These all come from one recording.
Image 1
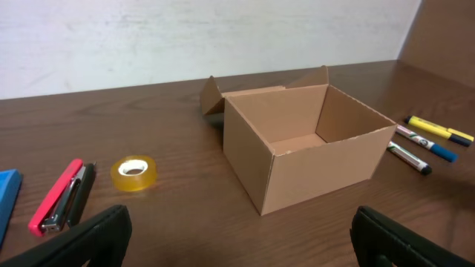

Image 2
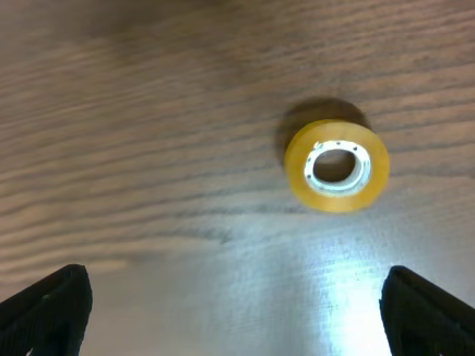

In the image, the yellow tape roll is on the right.
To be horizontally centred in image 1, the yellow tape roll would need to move right.
